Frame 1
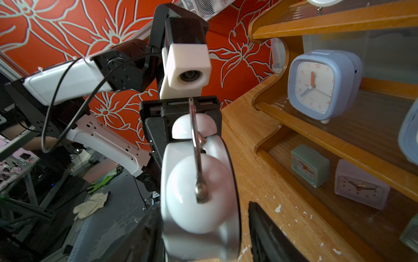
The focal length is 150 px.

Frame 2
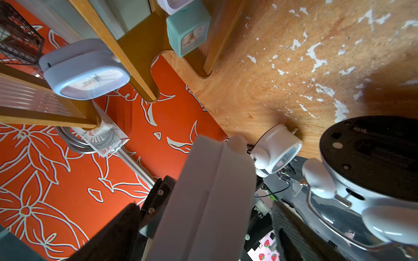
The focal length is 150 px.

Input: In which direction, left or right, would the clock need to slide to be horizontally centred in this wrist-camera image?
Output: right
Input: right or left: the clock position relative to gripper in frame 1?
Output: right
